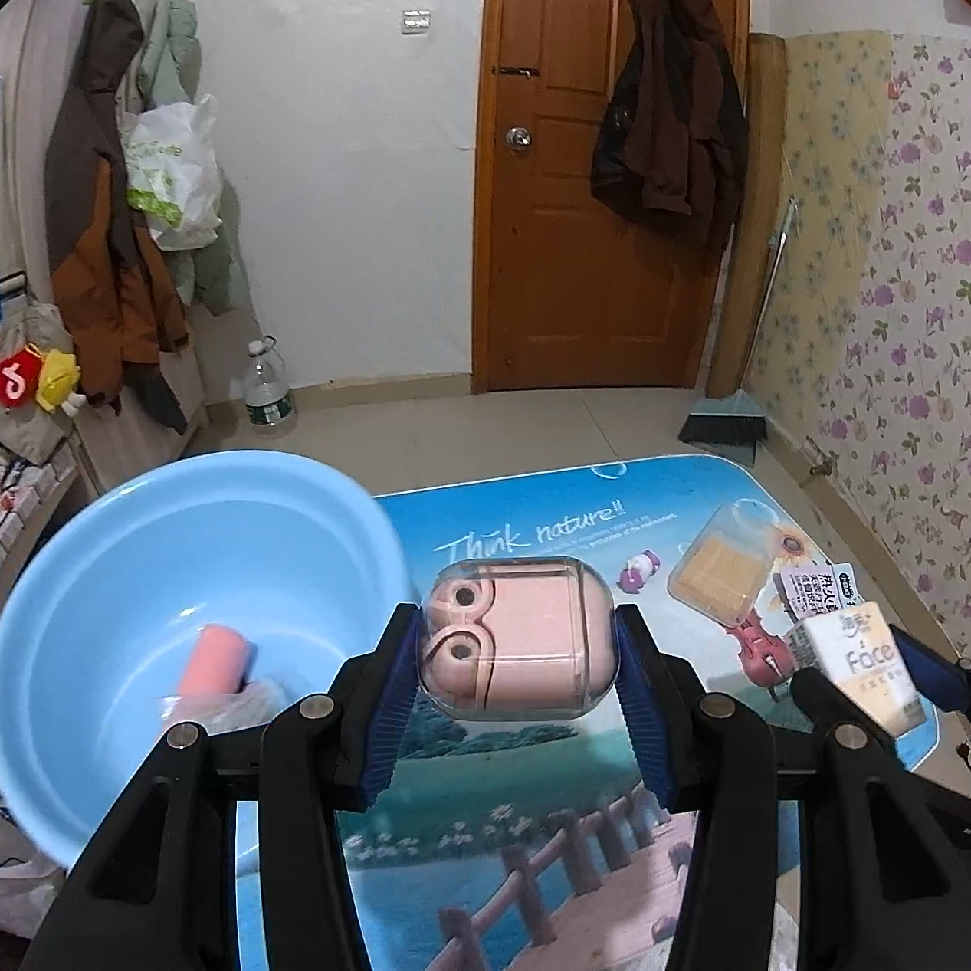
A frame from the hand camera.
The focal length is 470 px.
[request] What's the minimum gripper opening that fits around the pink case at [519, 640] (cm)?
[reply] about 4.3 centimeters
